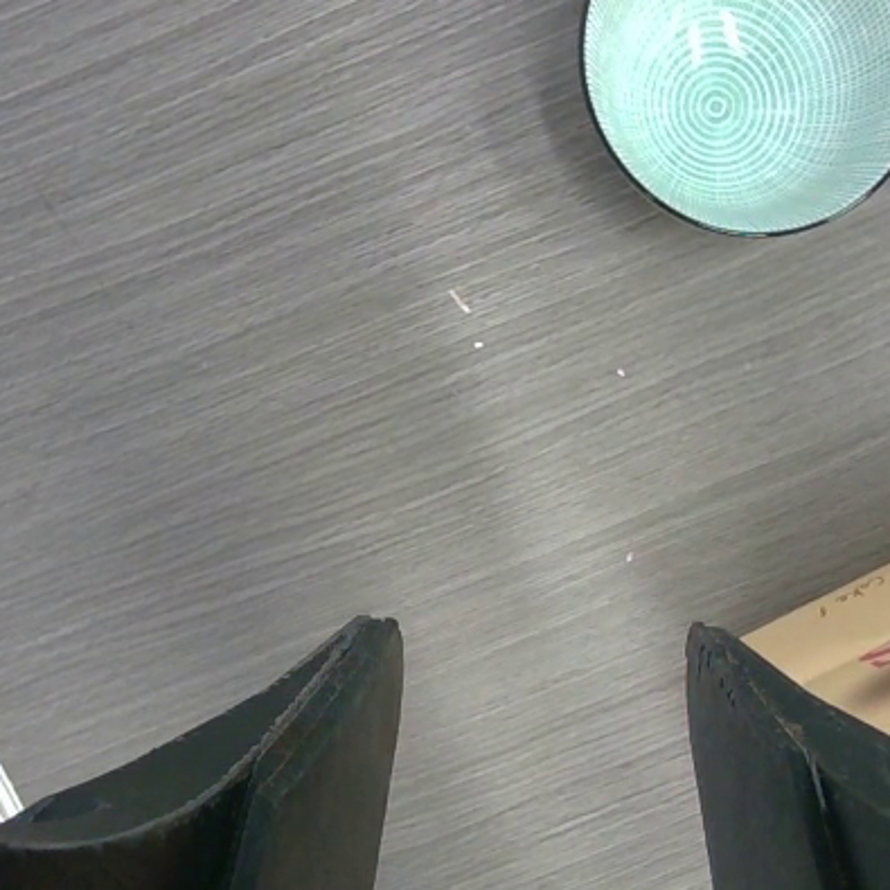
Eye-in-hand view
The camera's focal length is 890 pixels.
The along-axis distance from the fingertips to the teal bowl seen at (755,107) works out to 239 mm.
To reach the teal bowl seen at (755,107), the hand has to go right.
